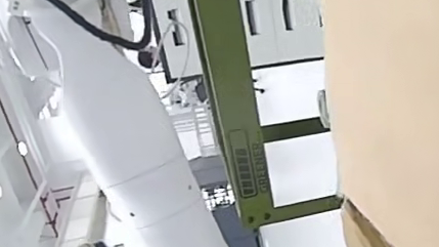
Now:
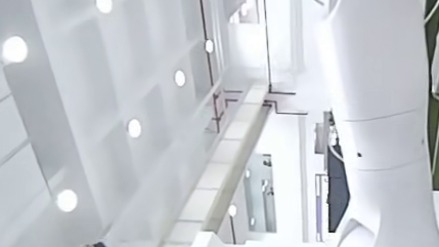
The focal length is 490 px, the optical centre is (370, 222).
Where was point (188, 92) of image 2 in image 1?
[10, 203]
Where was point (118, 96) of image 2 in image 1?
out of view
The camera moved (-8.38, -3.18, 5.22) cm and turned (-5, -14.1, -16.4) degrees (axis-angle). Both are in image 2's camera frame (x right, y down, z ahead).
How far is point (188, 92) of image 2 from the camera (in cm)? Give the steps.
Match in image 1: (10, 203)
Lens distortion: too large to triangulate
Depth by eye ≈ 673.1 cm
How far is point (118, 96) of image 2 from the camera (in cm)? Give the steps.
Match in image 1: out of view, so can't triangulate
Depth by eye ≈ 536.1 cm
